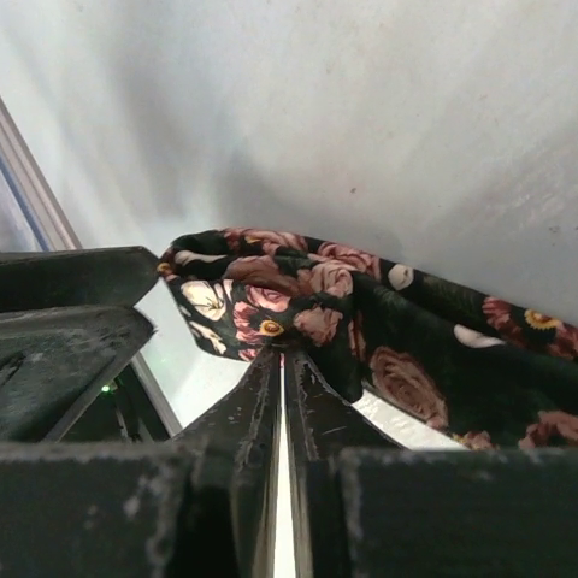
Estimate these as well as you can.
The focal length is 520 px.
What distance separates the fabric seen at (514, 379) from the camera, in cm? 9.8
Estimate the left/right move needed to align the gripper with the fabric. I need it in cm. right by 4.4
